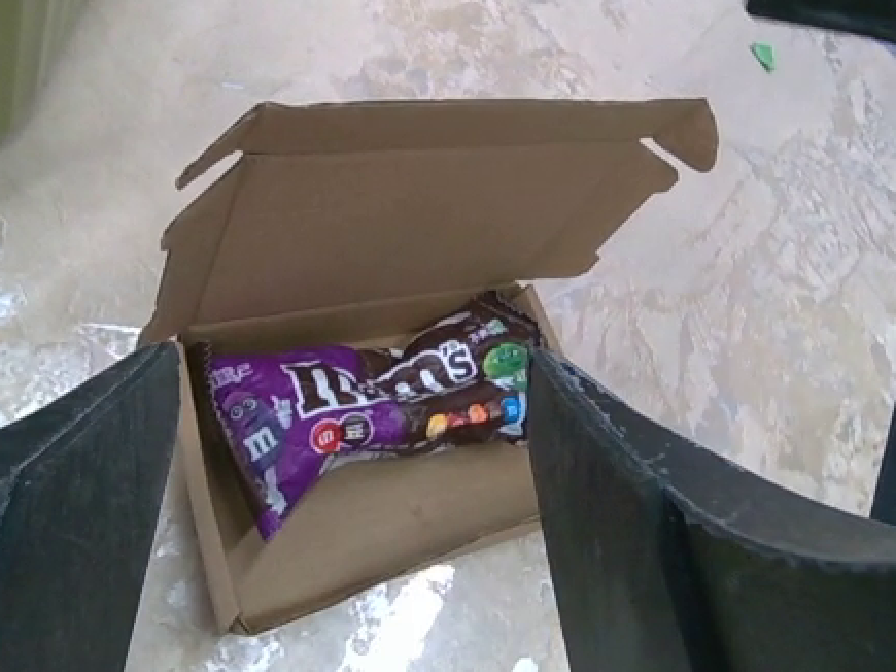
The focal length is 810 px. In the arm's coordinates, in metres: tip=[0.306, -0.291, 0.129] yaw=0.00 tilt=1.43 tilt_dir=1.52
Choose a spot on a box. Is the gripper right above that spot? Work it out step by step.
Box: at (361, 217)
Going straight down, the gripper lands at: (240, 501)
Offset right in the image ≈ 0.014 m
Offset up in the image ≈ 0.063 m
Image right, in the arm's axes = (cos(yaw), sin(yaw)) = (cos(0.00), sin(0.00)) = (1.000, 0.000)
Image up, in the arm's axes = (-sin(yaw), cos(yaw)) = (0.000, 1.000)
Move = offset right × image right + offset up × image up = 0.014 × (1.000, 0.000) + 0.063 × (0.000, 1.000) = (0.014, 0.063) m
New position = tip + move = (0.306, -0.291) + (0.014, 0.063) = (0.320, -0.228) m
Length of the move = √(0.014² + 0.063²) = 0.065 m
Lined up (within 0.02 m)? 0.065 ≥ 0.02, so no
